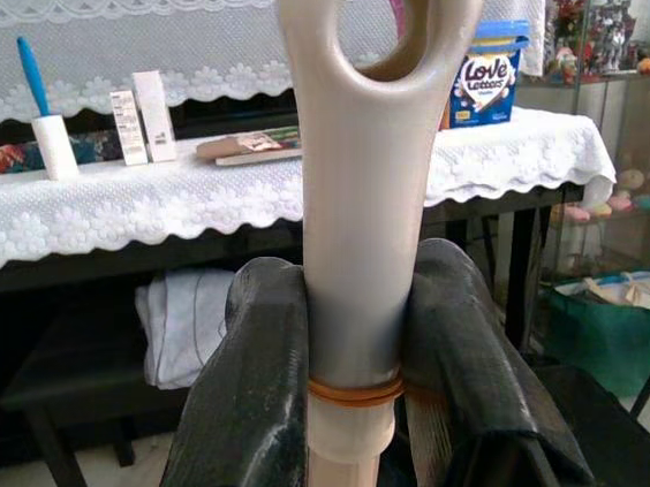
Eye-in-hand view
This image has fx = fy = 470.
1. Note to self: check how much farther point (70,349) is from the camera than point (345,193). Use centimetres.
The gap is 71.2 centimeters.
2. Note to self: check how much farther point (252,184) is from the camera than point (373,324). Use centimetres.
The gap is 64.0 centimeters.
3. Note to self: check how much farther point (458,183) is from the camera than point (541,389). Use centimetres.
The gap is 73.1 centimeters.
